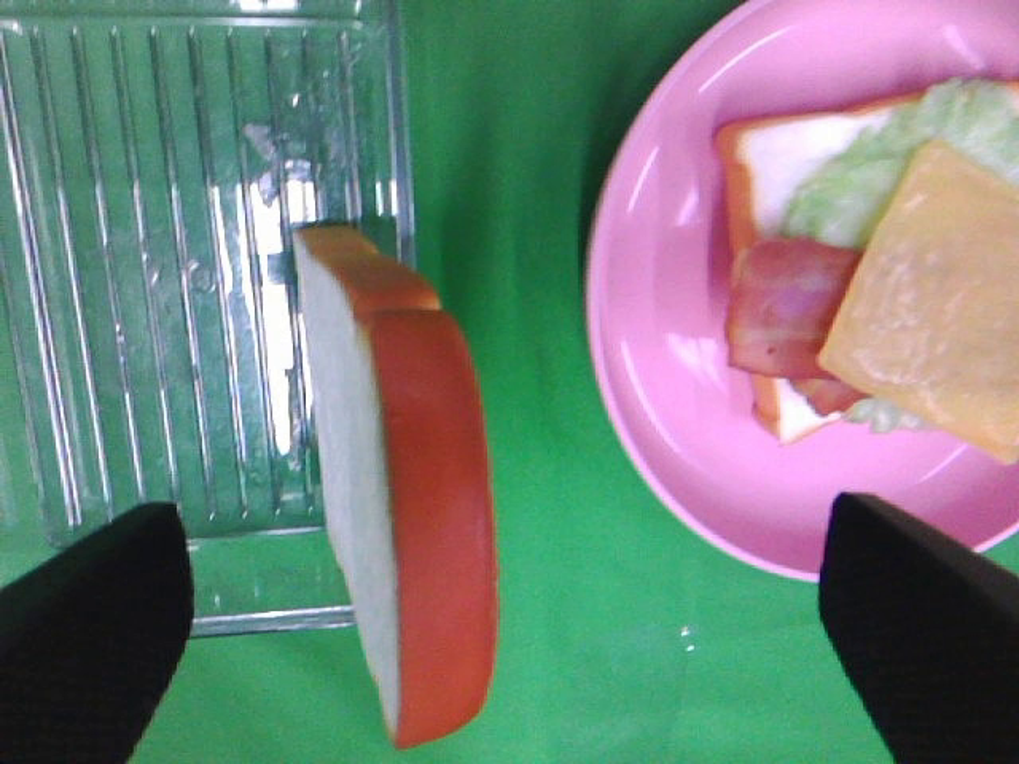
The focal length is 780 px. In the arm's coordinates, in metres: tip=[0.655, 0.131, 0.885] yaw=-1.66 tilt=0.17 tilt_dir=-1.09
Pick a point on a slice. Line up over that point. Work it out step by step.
Slice: at (394, 385)
Spot straight below the gripper: (487, 490)
Gap right in the image ≈ -0.017 m
Gap up in the image ≈ 0.018 m
Image right, in the arm's axes = (cos(yaw), sin(yaw)) = (cos(-1.66), sin(-1.66)) = (-0.089, -0.996)
Image up, in the arm's axes = (-sin(yaw), cos(yaw)) = (0.996, -0.089)
Move = gap right × image right + gap up × image up = -0.017 × (-0.089, -0.996) + 0.018 × (0.996, -0.089) = (0.019, 0.015) m
Target = tip + move = (0.655, 0.131) + (0.019, 0.015) = (0.674, 0.146) m
Distance to move = √(0.019² + 0.015²) = 0.024 m
Lined up already (within 0.02 m)? 0.024 ≥ 0.02, so no
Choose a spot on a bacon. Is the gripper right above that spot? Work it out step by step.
Bacon: at (790, 282)
Spot straight below the gripper: (487, 490)
Gap right in the image ≈ 0.110 m
Gap up in the image ≈ 0.018 m
Image right, in the arm's axes = (cos(yaw), sin(yaw)) = (cos(-1.66), sin(-1.66)) = (-0.089, -0.996)
Image up, in the arm's axes = (-sin(yaw), cos(yaw)) = (0.996, -0.089)
Move = gap right × image right + gap up × image up = 0.110 × (-0.089, -0.996) + 0.018 × (0.996, -0.089) = (0.008, -0.111) m
Target = tip + move = (0.655, 0.131) + (0.008, -0.111) = (0.663, 0.020) m
Distance to move = √(0.008² + (-0.111)²) = 0.111 m
Lined up (within 0.02 m)? 0.111 ≥ 0.02, so no
